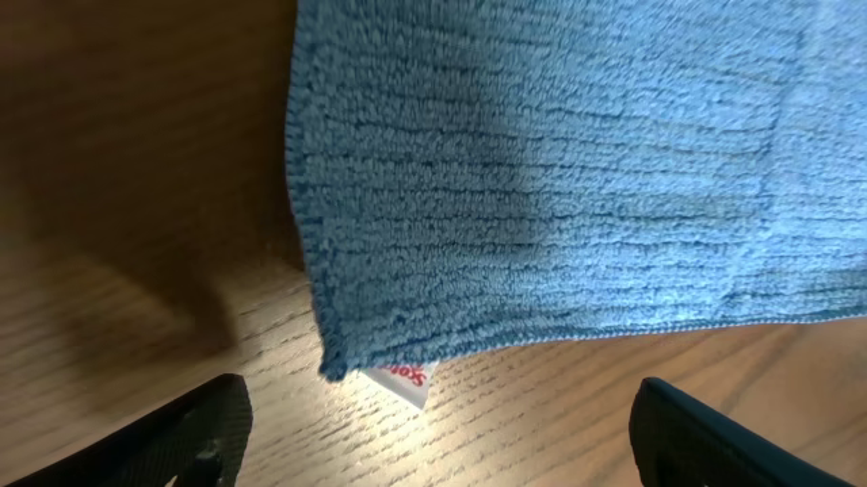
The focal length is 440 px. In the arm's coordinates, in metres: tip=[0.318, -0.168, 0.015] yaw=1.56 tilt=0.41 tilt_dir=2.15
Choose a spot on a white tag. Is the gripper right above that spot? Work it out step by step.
White tag: pixel (404, 379)
Where the gripper would land: (404, 353)
Offset right in the image ~ 0.000 m
Offset up in the image ~ -0.007 m
Image right, in the arm's axes = (cos(yaw), sin(yaw)) = (cos(1.56), sin(1.56)) = (0.011, 1.000)
Image up, in the arm's axes = (-sin(yaw), cos(yaw)) = (-1.000, 0.011)
Move = offset right * image right + offset up * image up = 0.000 * (0.011, 1.000) + (-0.007) * (-1.000, 0.011) = (0.007, 0.000) m
New position = tip + move = (0.318, -0.168) + (0.007, 0.000) = (0.325, -0.168) m
Distance to move = sqrt(0.007**2 + 0.000**2) = 0.007 m
Lined up (within 0.02 m)? 0.007 < 0.02, so yes
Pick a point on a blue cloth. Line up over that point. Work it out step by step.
Blue cloth: pixel (576, 164)
Where the gripper would land: (404, 353)
Offset right in the image ~ 0.049 m
Offset up in the image ~ 0.049 m
Image right, in the arm's axes = (cos(yaw), sin(yaw)) = (cos(1.56), sin(1.56)) = (0.011, 1.000)
Image up, in the arm's axes = (-sin(yaw), cos(yaw)) = (-1.000, 0.011)
Move = offset right * image right + offset up * image up = 0.049 * (0.011, 1.000) + 0.049 * (-1.000, 0.011) = (-0.048, 0.050) m
New position = tip + move = (0.318, -0.168) + (-0.048, 0.050) = (0.270, -0.118) m
Distance to move = sqrt((-0.048)**2 + 0.050**2) = 0.069 m
Already lined up (within 0.02 m)? 0.069 >= 0.02, so no
